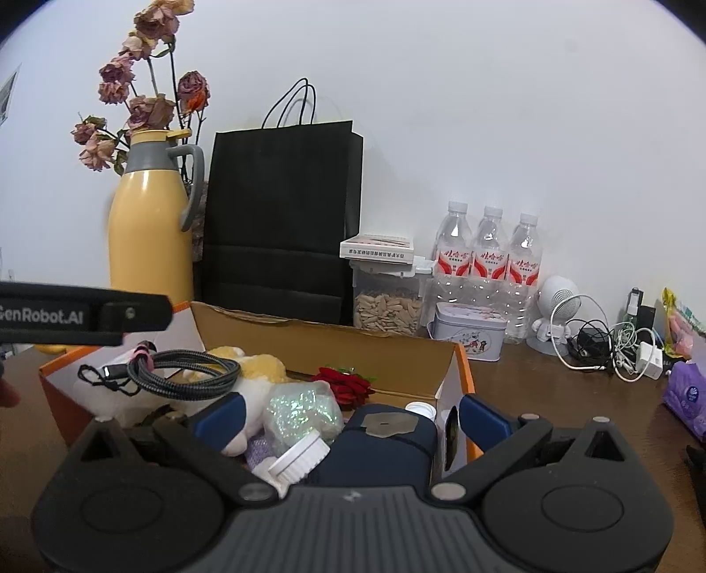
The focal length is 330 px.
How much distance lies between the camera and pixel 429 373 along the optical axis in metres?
0.333

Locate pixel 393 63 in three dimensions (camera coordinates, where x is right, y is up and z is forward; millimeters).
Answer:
(72, 467, 465)

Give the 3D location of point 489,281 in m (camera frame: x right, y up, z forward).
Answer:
(0.220, 0.059, 0.502)

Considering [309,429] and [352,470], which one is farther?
[309,429]

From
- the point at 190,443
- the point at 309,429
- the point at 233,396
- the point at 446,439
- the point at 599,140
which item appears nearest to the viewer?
the point at 190,443

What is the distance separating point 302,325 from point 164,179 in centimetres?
29.7

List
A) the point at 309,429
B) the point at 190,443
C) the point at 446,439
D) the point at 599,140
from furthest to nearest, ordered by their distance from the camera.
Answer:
the point at 599,140, the point at 446,439, the point at 309,429, the point at 190,443

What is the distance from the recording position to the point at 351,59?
474mm

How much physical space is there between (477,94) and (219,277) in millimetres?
563

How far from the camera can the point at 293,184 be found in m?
0.460

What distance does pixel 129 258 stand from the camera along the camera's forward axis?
1.232 feet

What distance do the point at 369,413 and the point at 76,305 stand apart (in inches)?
8.31

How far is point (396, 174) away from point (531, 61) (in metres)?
0.371

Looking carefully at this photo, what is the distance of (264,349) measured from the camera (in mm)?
373

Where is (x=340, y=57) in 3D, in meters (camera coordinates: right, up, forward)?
(-0.025, 0.492, 0.476)

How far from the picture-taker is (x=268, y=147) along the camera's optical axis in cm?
45.6

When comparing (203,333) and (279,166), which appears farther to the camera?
(279,166)

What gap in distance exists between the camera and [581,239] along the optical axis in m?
0.492

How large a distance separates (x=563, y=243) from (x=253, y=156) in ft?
1.843

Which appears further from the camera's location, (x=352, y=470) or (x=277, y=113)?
(x=277, y=113)

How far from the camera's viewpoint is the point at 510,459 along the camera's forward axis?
6.6cm

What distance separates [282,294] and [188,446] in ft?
1.471

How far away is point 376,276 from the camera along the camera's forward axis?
1.494ft
